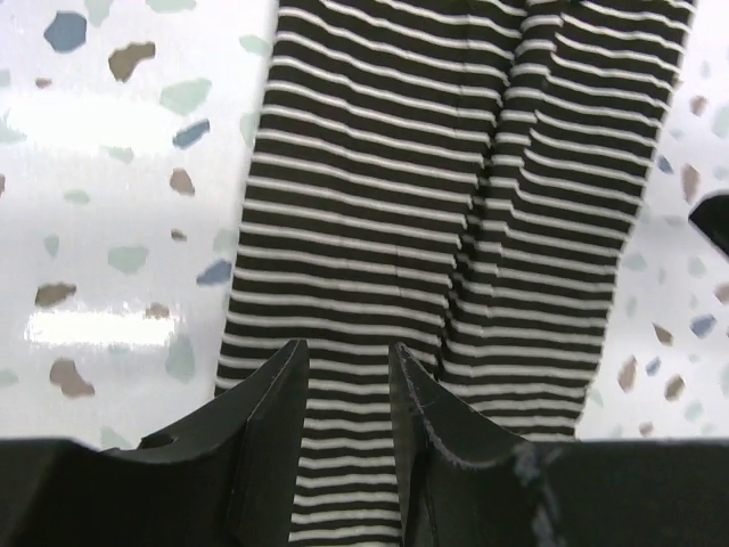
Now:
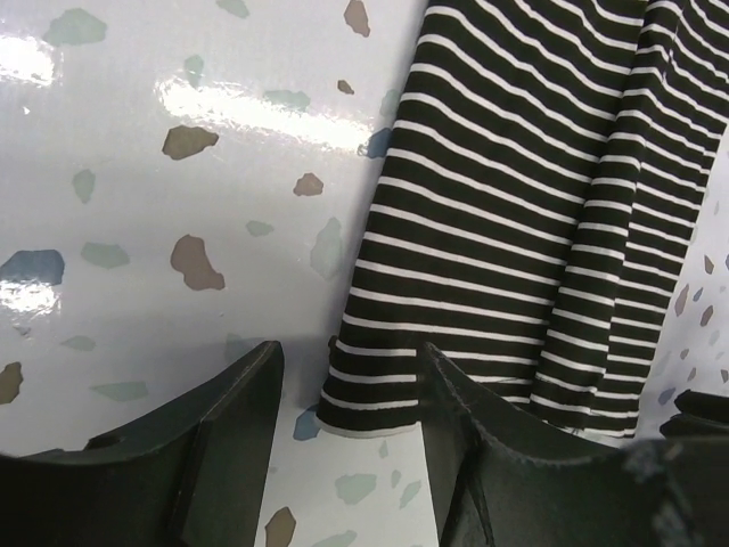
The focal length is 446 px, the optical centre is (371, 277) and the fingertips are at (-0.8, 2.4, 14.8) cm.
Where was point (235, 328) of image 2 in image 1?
[107, 422]
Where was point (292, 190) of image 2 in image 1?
[142, 316]
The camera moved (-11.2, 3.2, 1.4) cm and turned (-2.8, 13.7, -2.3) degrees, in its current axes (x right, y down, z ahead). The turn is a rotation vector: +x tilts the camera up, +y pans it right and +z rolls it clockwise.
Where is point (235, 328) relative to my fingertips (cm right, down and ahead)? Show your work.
Match in image 1: (107, 422)
Lens distortion: small
With the camera's turn undone = (107, 422) rotated by (2.8, -13.7, 2.3) degrees = (-65, 410)
Parallax in x = -65 - 235 = -300 px
Pixels from centre = -65 - 371 = -436 px
Depth = (focal length · move right - pixels from centre · move ahead) / parallax = (446 · (-11.2) - (-436) · 1.4) / (-300) = (-4995.2 - (-610.4)) / (-300) = -4384.8 / (-300) = 14.6 cm
Right of the camera = (x - centre x) · depth / focal length = (235 - 371) · 14.6 / 446 = -4.5 cm
Down from the camera = (y - centre y) · depth / focal length = (328 - 277) · 14.6 / 446 = 1.7 cm
Offset = (right, down, depth) - fingertips = (-4.5, 1.7, 14.6) - (-0.8, 2.4, 14.8) = (-3.7, -0.7, -0.2) cm
Between the fingers? maybe
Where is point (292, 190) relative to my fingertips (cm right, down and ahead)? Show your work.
Match in image 1: (142, 316)
Lens distortion: small
With the camera's turn undone = (142, 316) rotated by (2.8, -13.7, 2.3) degrees = (-15, 286)
Parallax in x = -15 - 292 = -307 px
Pixels from centre = -15 - 371 = -386 px
Depth = (focal length · move right - pixels from centre · move ahead) / parallax = (446 · (-11.2) - (-386) · 1.4) / (-307) = (-4995.2 - (-540.4)) / (-307) = -4454.8 / (-307) = 14.5 cm
Right of the camera = (x - centre x) · depth / focal length = (292 - 371) · 14.5 / 446 = -2.6 cm
Down from the camera = (y - centre y) · depth / focal length = (190 - 277) · 14.5 / 446 = -2.8 cm
Offset = (right, down, depth) - fingertips = (-2.6, -2.8, 14.5) - (-0.8, 2.4, 14.8) = (-1.8, -5.2, -0.3) cm
Between the fingers? no
